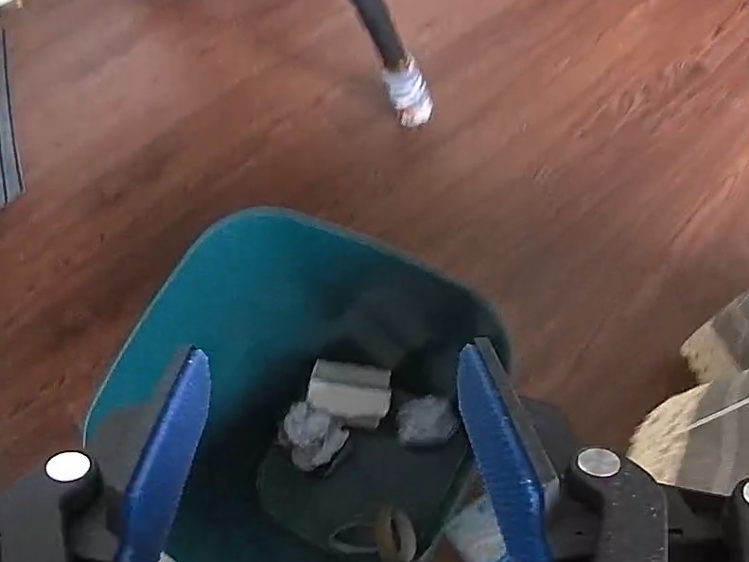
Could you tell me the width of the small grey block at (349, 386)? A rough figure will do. 8 centimetres.
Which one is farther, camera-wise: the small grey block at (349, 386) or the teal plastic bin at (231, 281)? The small grey block.
